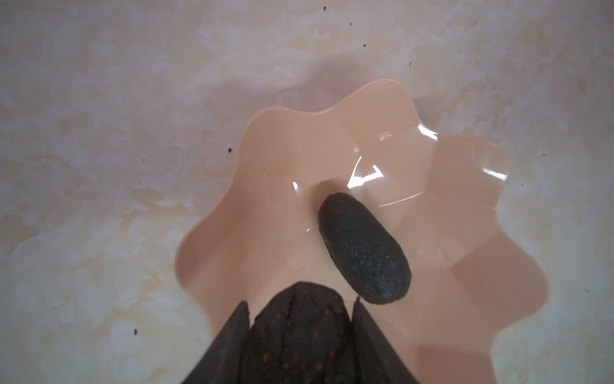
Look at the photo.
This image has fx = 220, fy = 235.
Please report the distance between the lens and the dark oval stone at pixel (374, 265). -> The dark oval stone at pixel (374, 265) sits about 15.8 centimeters away.
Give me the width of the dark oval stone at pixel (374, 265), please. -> The dark oval stone at pixel (374, 265): about 4.6 centimeters.
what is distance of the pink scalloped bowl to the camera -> Its depth is about 18.8 centimeters.
